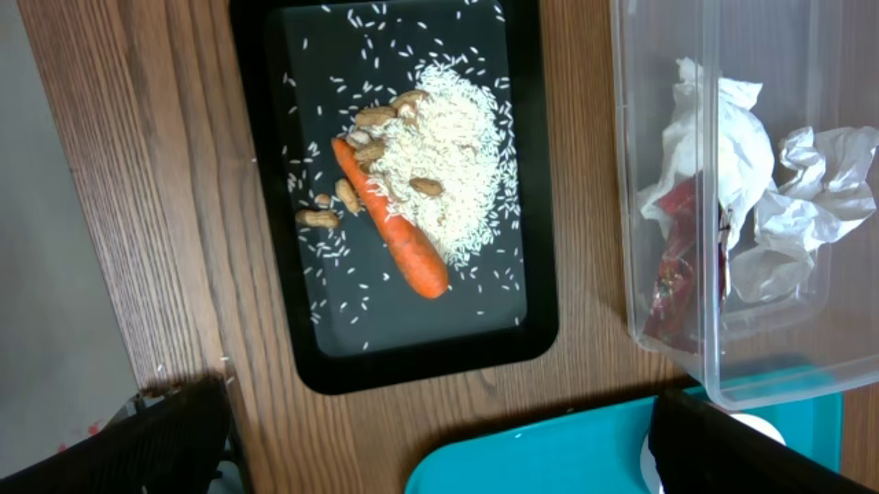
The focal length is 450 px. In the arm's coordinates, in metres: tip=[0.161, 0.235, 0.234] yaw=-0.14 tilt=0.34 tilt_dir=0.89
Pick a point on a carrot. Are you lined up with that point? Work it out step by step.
Carrot: pixel (419, 262)
Where the gripper would land: (380, 241)
Offset right in the picture ≈ 0.026 m
Offset up in the picture ≈ -0.012 m
Picture right, in the arm's axes = (cos(yaw), sin(yaw)) = (cos(-0.14), sin(-0.14)) = (0.990, -0.140)
Picture up, in the arm's axes = (-sin(yaw), cos(yaw)) = (0.140, 0.990)
Move = offset right · picture right + offset up · picture up = 0.026 · (0.990, -0.140) + (-0.012) · (0.140, 0.990) = (0.024, -0.016) m
Goal = tip + move = (0.161, 0.235) + (0.024, -0.016) = (0.185, 0.219) m
Length of the move = √(0.024² + (-0.016)²) = 0.029 m
Lined up (within 0.02 m)? 0.029 ≥ 0.02, so no
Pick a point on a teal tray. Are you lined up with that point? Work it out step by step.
Teal tray: pixel (572, 453)
Where the gripper would land: (380, 241)
Offset right in the picture ≈ 0.166 m
Offset up in the picture ≈ -0.191 m
Picture right, in the arm's axes = (cos(yaw), sin(yaw)) = (cos(-0.14), sin(-0.14)) = (0.990, -0.140)
Picture up, in the arm's axes = (-sin(yaw), cos(yaw)) = (0.140, 0.990)
Move = offset right · picture right + offset up · picture up = 0.166 · (0.990, -0.140) + (-0.191) · (0.140, 0.990) = (0.138, -0.212) m
Goal = tip + move = (0.161, 0.235) + (0.138, -0.212) = (0.299, 0.023) m
Length of the move = √(0.138² + (-0.212)²) = 0.253 m
Lined up (within 0.02 m)? 0.253 ≥ 0.02, so no
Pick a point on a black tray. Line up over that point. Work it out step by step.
Black tray: pixel (486, 327)
Where the gripper would land: (380, 241)
Offset right in the picture ≈ 0.084 m
Offset up in the picture ≈ -0.070 m
Picture right, in the arm's axes = (cos(yaw), sin(yaw)) = (cos(-0.14), sin(-0.14)) = (0.990, -0.140)
Picture up, in the arm's axes = (-sin(yaw), cos(yaw)) = (0.140, 0.990)
Move = offset right · picture right + offset up · picture up = 0.084 · (0.990, -0.140) + (-0.070) · (0.140, 0.990) = (0.073, -0.081) m
Goal = tip + move = (0.161, 0.235) + (0.073, -0.081) = (0.234, 0.154) m
Length of the move = √(0.073² + (-0.081)²) = 0.109 m
Lined up already (within 0.02 m)? 0.109 ≥ 0.02, so no
